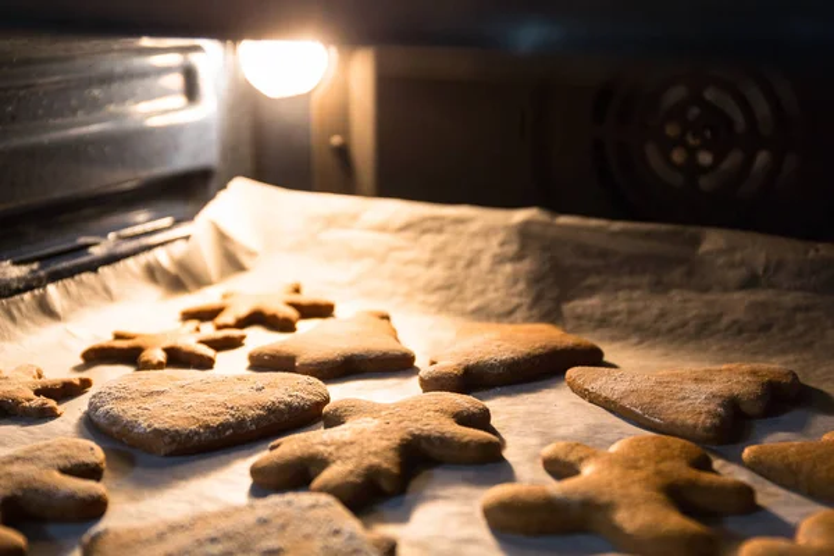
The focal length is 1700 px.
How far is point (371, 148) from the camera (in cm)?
118.6
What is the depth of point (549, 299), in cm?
103.3
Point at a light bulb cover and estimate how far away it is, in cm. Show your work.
Position in the image: (284, 66)
Edge pixels: (241, 64), (328, 67)
Span in pixels = √((328 - 241)² + (67 - 64)²) = 87 px
True span ≈ 5.8 cm
Distance from the camera = focal length · true span / span in pixels = 1700 · 5.8 / 87 = 113.3 cm
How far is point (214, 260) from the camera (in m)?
1.102
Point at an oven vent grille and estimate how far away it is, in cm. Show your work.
Position in the image: (697, 141)
Edge pixels: (595, 142), (794, 139)
Span in pixels = √((794 - 595)² + (142 - 139)²) = 199 px
True span ≈ 12.4 cm
Distance from the camera = focal length · true span / span in pixels = 1700 · 12.4 / 199 = 105.9 cm
